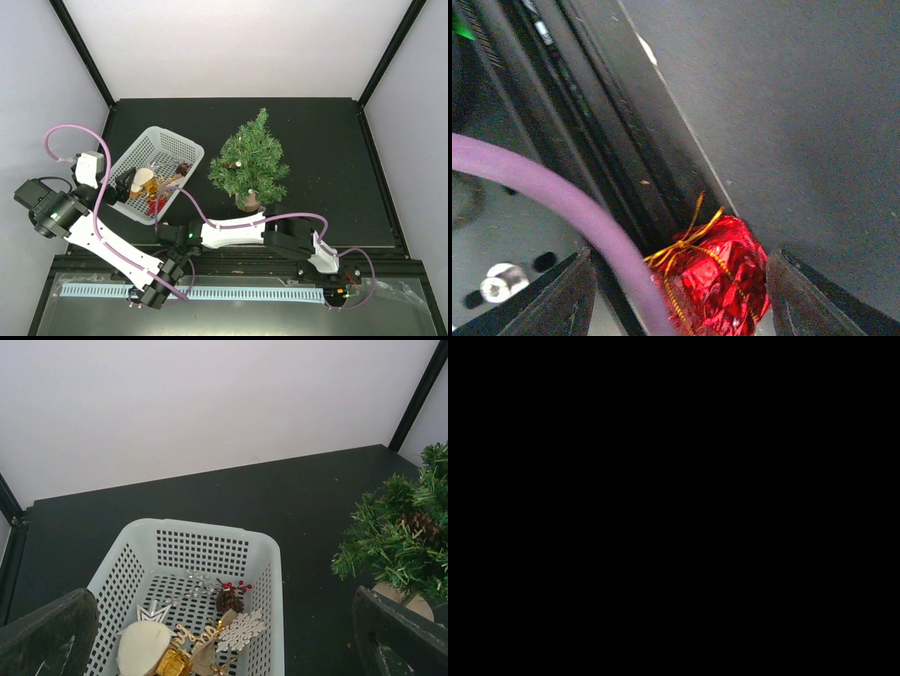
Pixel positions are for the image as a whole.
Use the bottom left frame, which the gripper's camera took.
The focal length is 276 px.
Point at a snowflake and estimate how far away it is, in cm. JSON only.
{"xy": [240, 631], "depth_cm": 39.6}
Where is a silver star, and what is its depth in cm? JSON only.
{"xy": [153, 617], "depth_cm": 43.8}
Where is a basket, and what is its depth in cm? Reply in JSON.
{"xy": [203, 525], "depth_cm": 47.4}
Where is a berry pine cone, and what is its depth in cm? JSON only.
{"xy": [229, 600], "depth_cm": 44.1}
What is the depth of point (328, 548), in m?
0.589
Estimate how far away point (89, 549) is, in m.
0.558
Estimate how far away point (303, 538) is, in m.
0.607
